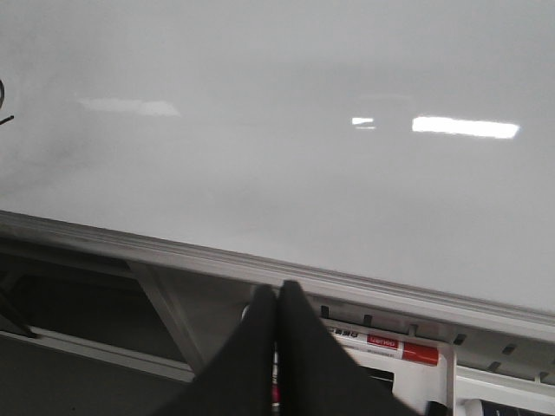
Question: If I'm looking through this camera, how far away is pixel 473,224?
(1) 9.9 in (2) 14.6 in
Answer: 1

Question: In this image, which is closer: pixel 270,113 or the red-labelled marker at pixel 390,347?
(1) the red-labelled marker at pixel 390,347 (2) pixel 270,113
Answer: 2

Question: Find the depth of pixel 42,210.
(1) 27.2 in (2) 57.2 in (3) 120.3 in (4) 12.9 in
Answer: 4

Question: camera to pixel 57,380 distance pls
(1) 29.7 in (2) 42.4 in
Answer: 2

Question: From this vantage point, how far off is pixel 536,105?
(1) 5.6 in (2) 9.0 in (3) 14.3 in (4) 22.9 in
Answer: 2

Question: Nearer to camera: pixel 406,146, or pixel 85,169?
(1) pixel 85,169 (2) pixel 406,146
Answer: 2

